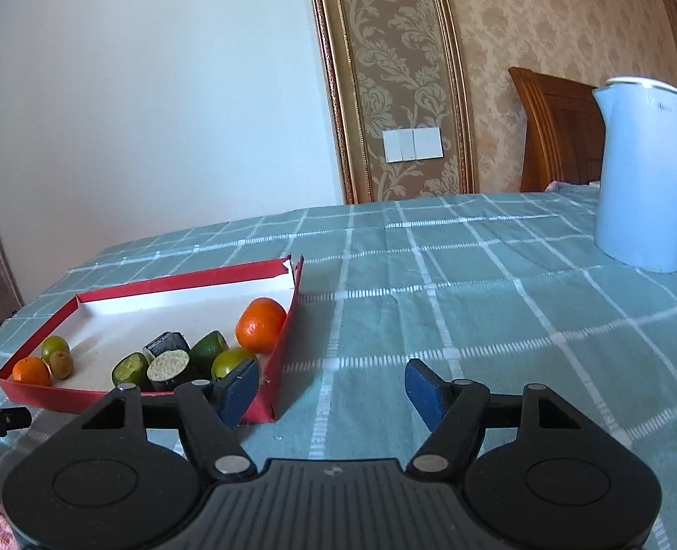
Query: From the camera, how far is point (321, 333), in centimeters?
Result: Depth: 28.3 cm.
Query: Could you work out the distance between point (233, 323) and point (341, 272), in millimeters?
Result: That's roughly 139 mm.
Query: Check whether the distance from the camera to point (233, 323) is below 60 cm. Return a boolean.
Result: True
